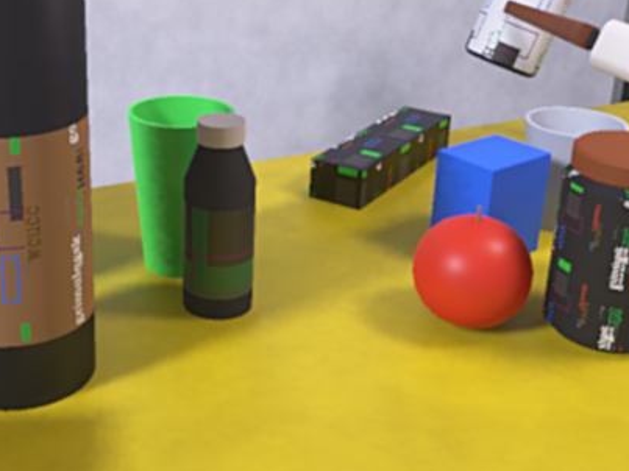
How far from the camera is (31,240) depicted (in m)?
0.49

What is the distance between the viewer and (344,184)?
31.82 inches

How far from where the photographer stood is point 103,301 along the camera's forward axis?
2.124ft

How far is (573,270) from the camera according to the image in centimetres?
61.8

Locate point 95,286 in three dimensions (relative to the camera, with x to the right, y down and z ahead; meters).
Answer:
(-0.147, 0.034, 0.666)

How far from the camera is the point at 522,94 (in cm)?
145.1

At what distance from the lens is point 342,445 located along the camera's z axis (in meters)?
0.53

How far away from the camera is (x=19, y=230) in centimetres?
49.0

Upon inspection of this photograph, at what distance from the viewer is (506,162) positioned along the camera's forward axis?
703 mm

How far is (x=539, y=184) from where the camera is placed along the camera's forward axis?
0.73m

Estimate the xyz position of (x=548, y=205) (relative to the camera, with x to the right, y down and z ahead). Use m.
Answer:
(0.177, -0.024, 0.782)

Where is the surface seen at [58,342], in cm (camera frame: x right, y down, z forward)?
(-13.7, 5.7, 52.8)
